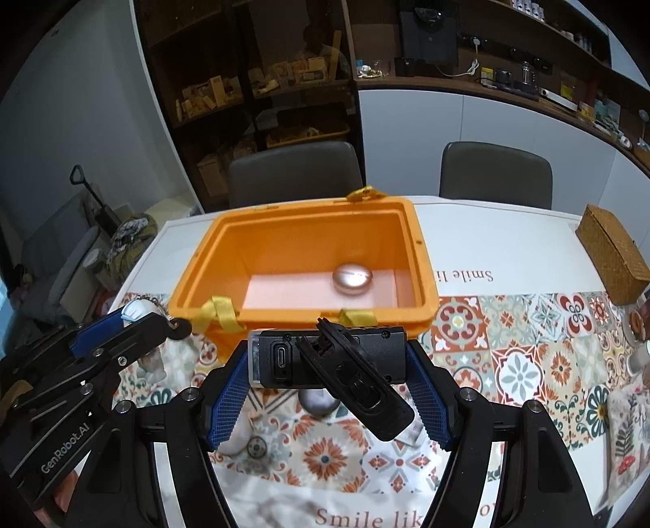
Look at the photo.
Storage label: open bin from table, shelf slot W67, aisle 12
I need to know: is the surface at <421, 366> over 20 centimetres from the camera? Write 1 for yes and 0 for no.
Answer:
0
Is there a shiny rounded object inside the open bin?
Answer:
Yes, there is one.
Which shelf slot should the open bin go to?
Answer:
The open bin should go to shelf slot W67.
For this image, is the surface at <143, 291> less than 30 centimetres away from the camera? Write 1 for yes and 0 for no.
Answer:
0
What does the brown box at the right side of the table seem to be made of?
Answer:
Woven wicker or rattan
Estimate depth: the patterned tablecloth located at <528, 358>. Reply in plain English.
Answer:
The patterned tablecloth located at <528, 358> sits 28.1 centimetres from the camera.
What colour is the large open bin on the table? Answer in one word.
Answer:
Orange
